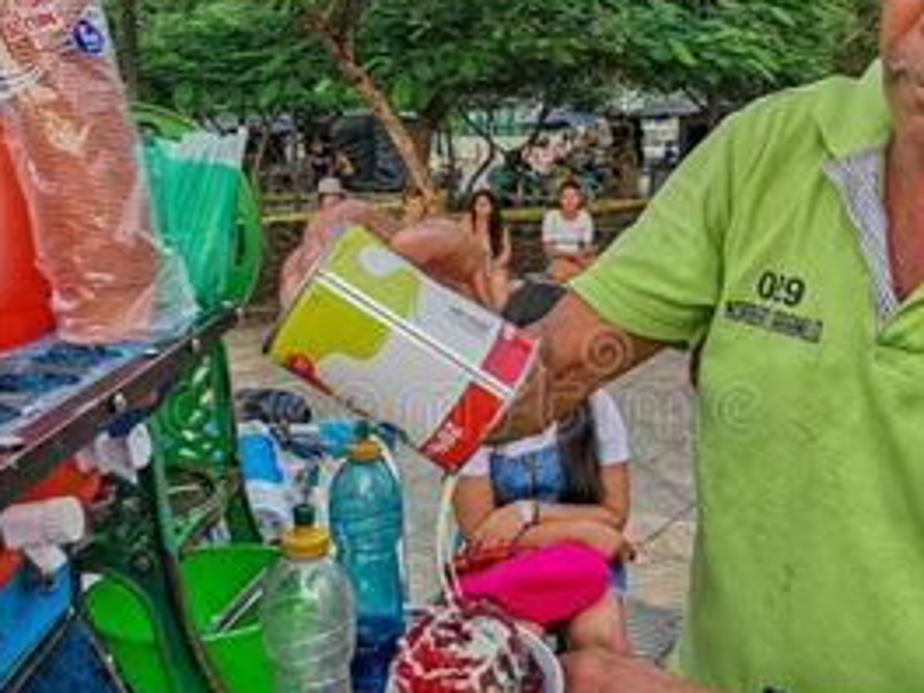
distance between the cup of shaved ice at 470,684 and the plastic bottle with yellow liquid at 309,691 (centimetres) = 30.0
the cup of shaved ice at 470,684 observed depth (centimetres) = 58.3
